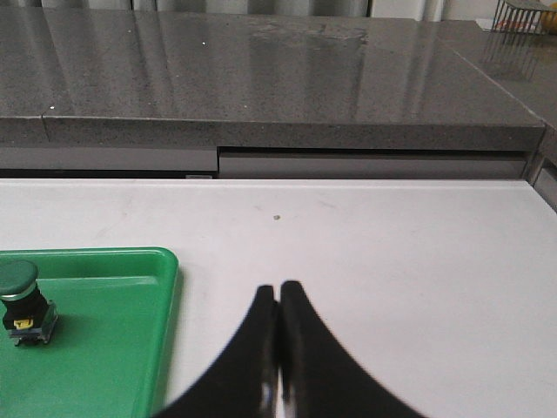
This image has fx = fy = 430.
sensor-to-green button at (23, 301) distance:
36.6 centimeters
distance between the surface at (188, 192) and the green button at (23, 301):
27.1 centimeters
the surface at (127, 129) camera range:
57.6 centimeters
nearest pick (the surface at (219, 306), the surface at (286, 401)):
The surface at (286, 401)
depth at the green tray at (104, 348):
39.7 centimeters
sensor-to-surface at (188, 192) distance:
60.2 centimeters
